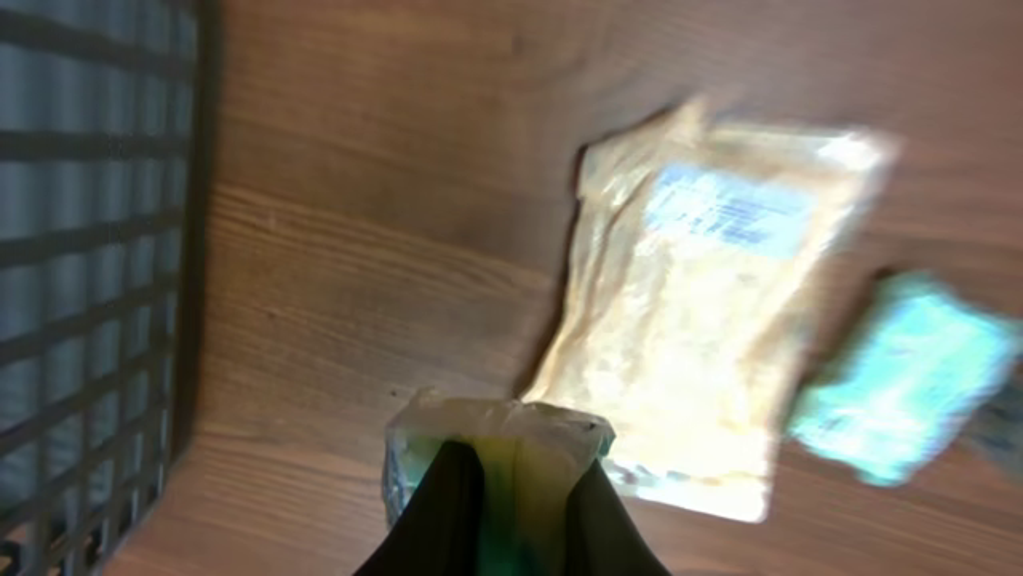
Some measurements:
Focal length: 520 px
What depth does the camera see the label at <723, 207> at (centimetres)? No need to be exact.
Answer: Around 25 centimetres
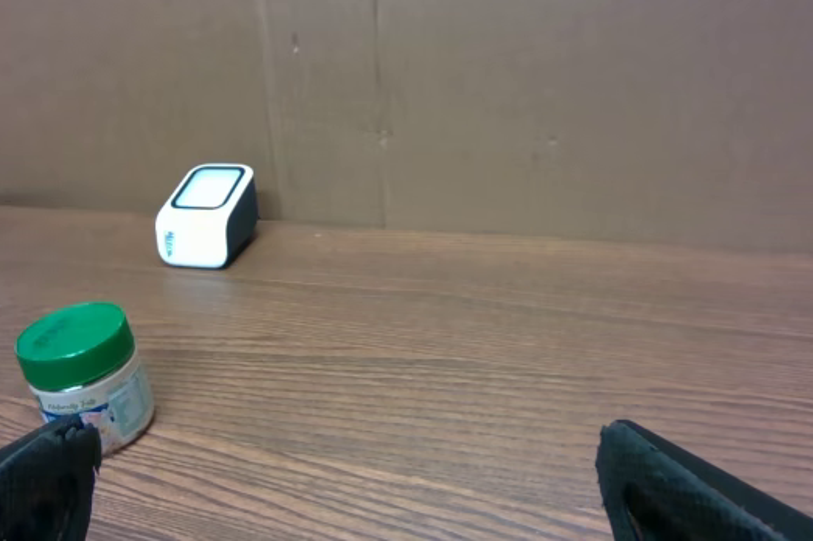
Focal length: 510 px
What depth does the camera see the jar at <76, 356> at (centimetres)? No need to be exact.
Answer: Around 30 centimetres
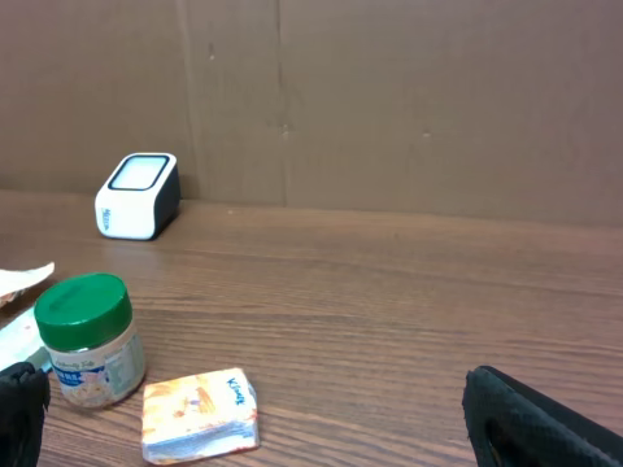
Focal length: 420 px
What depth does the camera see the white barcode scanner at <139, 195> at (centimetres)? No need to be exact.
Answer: Around 56 centimetres
